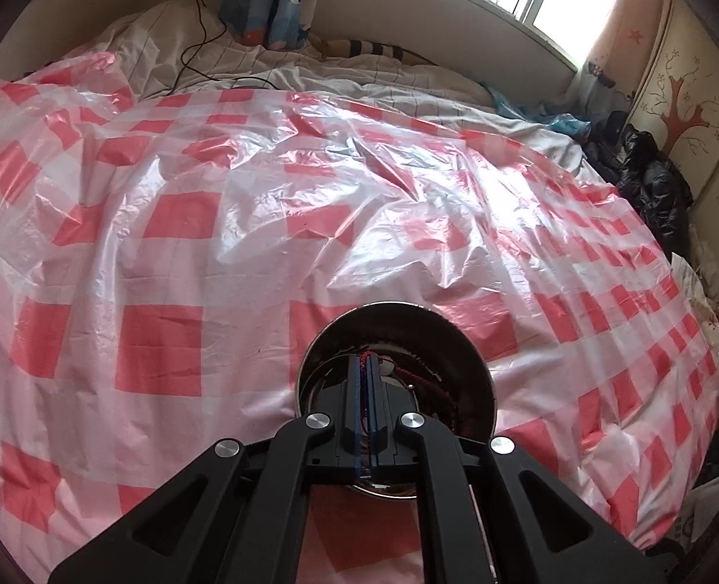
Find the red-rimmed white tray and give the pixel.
The camera can't see the red-rimmed white tray from here.
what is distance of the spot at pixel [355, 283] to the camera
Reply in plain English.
20.1 centimeters from the camera.
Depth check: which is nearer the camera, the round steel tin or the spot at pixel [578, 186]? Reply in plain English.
Closer: the round steel tin
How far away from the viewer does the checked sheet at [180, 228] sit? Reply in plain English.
Somewhere near 17.9 centimeters.
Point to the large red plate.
There isn't a large red plate in this view.
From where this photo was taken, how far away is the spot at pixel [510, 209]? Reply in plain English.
Roughly 35.1 centimeters from the viewpoint.
